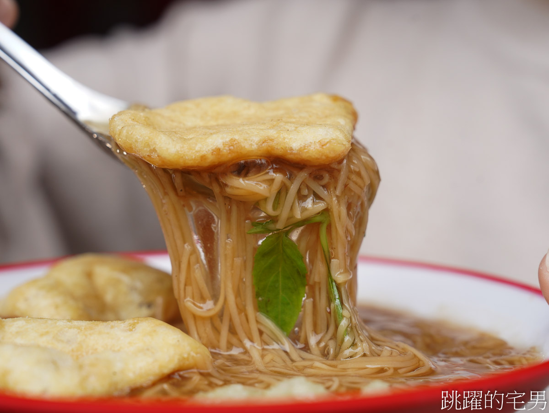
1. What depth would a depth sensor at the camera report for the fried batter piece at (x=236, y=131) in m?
The fried batter piece at (x=236, y=131) has a depth from the camera of 0.189 m.
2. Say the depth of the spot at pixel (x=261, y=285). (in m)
From the viewpoint of this photo, the spot at pixel (x=261, y=285) is 0.199 m away.
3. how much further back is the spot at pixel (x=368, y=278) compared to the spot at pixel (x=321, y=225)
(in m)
Subtracting the depth of the spot at pixel (x=321, y=225) from that of the spot at pixel (x=368, y=278) gives 0.079 m.
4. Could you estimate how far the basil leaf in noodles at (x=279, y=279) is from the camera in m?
From the viewpoint of this photo, the basil leaf in noodles at (x=279, y=279) is 0.198 m away.
